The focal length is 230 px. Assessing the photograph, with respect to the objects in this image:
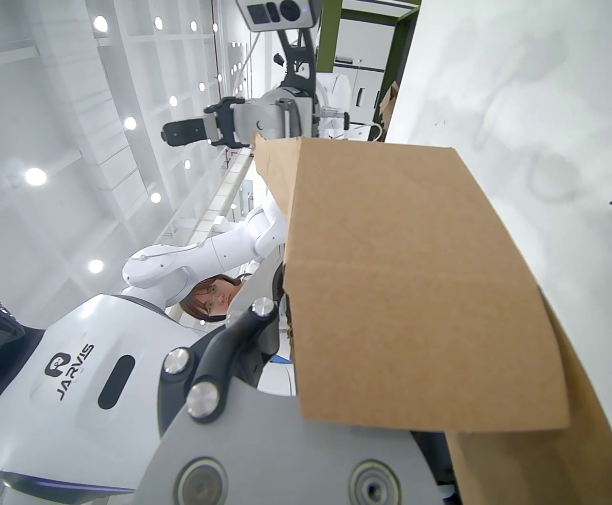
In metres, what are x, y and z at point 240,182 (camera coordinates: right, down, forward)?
(-1.591, -1.589, 6.160)

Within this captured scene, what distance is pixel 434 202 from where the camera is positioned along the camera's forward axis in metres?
0.09

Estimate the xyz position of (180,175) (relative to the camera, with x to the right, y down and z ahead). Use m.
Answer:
(-2.686, -1.488, 5.086)

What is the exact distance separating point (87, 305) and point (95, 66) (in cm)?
488.2

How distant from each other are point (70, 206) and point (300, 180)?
181.48 inches

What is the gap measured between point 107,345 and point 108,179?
14.861ft

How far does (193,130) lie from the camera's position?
210 millimetres

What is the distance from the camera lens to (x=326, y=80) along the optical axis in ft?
0.97

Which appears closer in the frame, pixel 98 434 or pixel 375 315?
pixel 375 315

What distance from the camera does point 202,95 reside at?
213.90 inches

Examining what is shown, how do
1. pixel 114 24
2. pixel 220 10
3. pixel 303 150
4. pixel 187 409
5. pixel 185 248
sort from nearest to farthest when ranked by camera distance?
pixel 187 409 < pixel 303 150 < pixel 185 248 < pixel 114 24 < pixel 220 10

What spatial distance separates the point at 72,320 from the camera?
0.35 metres

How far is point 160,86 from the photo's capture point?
4.22 m

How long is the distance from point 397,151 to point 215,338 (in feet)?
0.37

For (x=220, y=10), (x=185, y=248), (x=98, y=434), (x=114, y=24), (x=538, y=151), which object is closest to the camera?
(x=538, y=151)

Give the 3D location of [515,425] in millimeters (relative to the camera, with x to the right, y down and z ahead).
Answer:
(51, 43, 47)

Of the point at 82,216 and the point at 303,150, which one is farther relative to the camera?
the point at 82,216

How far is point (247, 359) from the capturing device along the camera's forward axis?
75mm

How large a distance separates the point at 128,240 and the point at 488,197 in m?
5.04

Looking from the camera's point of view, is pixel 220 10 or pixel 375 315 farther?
pixel 220 10

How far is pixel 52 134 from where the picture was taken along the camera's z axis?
2.88 meters

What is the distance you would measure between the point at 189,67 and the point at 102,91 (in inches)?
88.02

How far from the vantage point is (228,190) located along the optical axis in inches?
238.62
